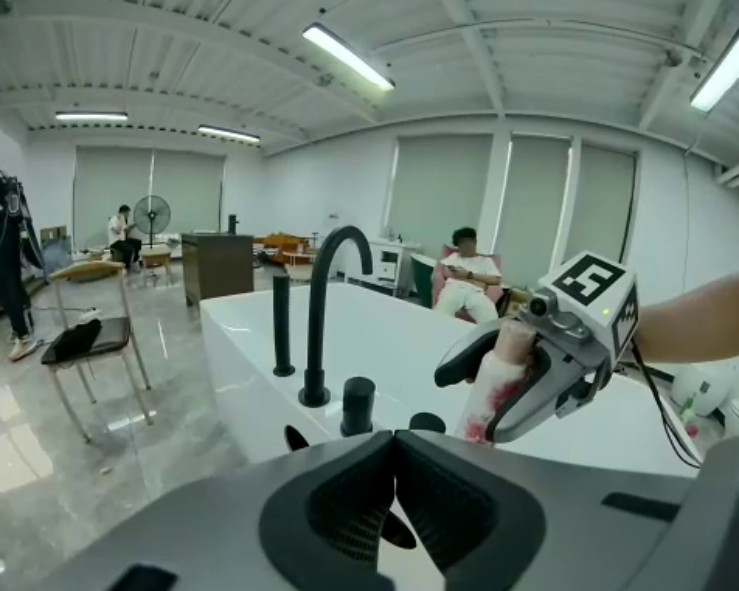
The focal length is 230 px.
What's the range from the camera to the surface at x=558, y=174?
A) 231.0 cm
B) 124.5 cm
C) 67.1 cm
A)
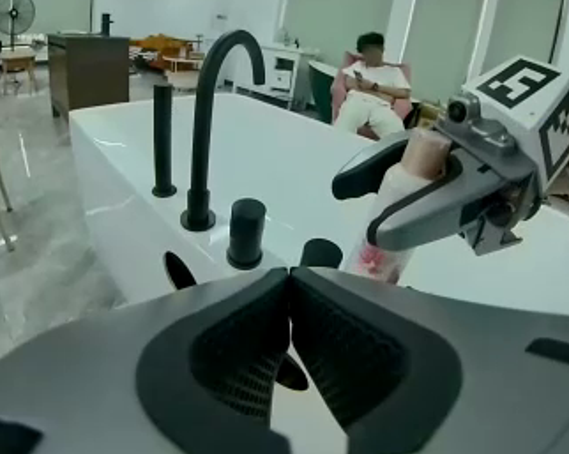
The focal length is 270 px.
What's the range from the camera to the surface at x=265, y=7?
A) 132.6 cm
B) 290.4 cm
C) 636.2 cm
B)
